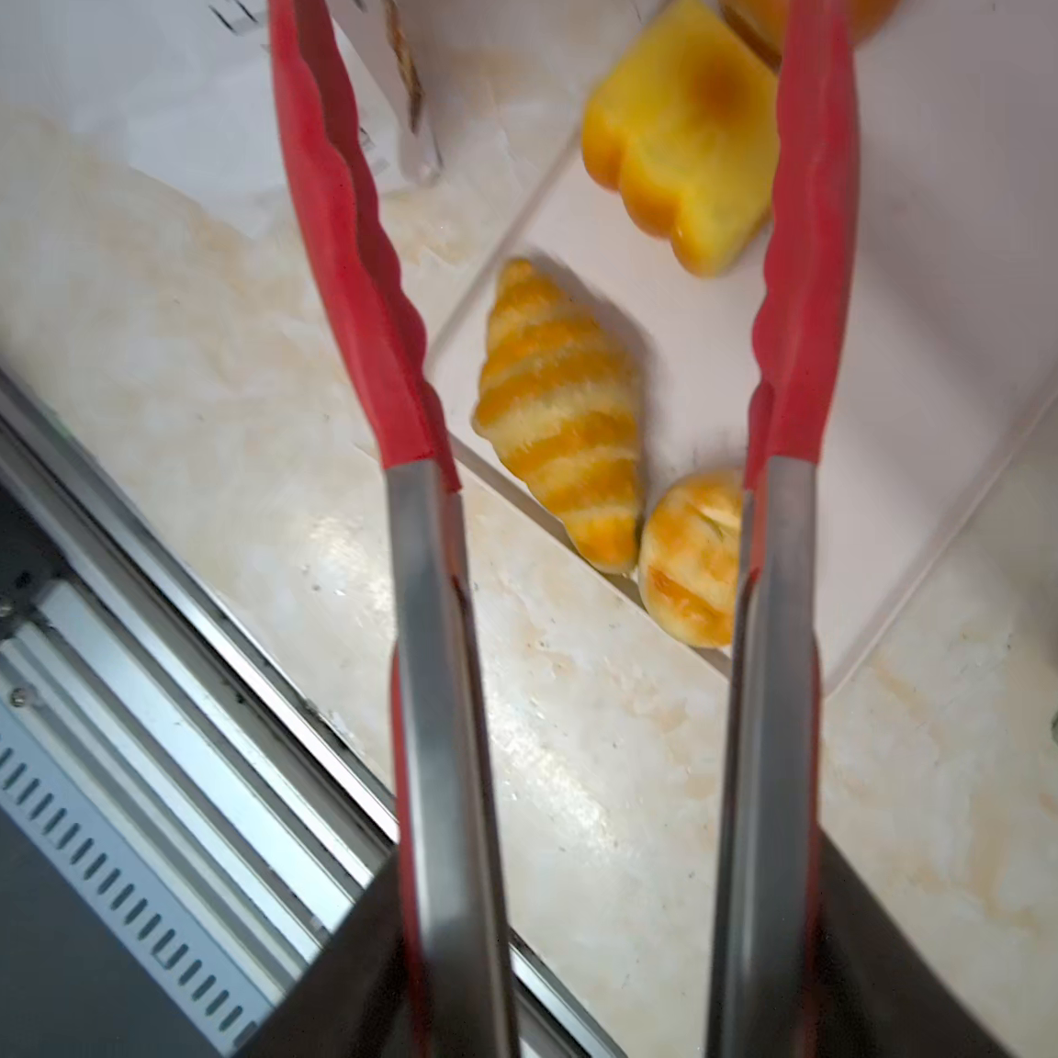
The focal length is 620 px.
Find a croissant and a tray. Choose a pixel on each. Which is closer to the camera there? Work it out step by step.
Croissant: at (557, 405), depth ~ 28.1 cm
Tray: at (1041, 126), depth ~ 31.7 cm
Compare the depths: 28.1 < 31.7
Answer: croissant
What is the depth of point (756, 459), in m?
0.080
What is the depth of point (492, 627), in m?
0.334
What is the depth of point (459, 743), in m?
0.070
